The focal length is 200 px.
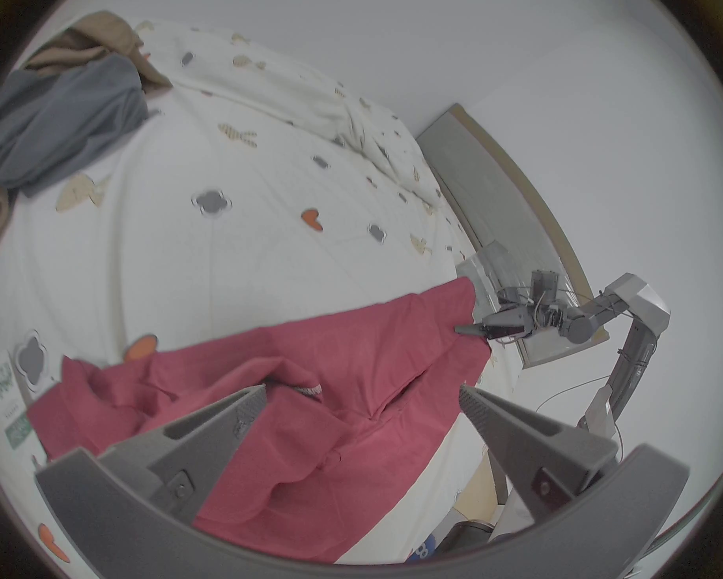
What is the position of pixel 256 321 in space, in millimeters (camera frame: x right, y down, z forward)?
(-102, 32, 186)

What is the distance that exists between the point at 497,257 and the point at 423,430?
503mm

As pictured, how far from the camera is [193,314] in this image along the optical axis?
0.487 ft

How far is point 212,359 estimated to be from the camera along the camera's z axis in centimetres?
13.4

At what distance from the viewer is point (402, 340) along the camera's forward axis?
0.275m

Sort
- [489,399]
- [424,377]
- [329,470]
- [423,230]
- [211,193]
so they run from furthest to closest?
[423,230], [424,377], [211,193], [329,470], [489,399]

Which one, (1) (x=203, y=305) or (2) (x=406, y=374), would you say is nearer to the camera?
(1) (x=203, y=305)

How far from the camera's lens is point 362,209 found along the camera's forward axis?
0.399m

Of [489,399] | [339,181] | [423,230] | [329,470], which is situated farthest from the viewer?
[423,230]

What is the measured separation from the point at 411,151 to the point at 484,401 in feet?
2.898

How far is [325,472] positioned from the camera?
5.78 inches

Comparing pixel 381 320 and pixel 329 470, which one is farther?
pixel 381 320

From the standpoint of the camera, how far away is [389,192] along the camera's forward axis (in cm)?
53.3

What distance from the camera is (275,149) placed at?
31.3 cm

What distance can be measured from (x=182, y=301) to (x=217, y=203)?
12.8 centimetres

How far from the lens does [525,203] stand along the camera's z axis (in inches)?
29.93

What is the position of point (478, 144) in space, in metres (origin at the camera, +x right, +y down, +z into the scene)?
(0.640, -0.789, 0.881)

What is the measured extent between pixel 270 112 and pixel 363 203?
31.3 centimetres

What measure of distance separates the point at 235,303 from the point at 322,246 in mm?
147

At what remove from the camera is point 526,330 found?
0.292m

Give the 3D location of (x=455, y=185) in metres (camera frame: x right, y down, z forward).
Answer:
(0.523, -0.578, 1.001)

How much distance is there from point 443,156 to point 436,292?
1.089 meters

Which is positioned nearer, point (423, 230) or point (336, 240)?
point (336, 240)
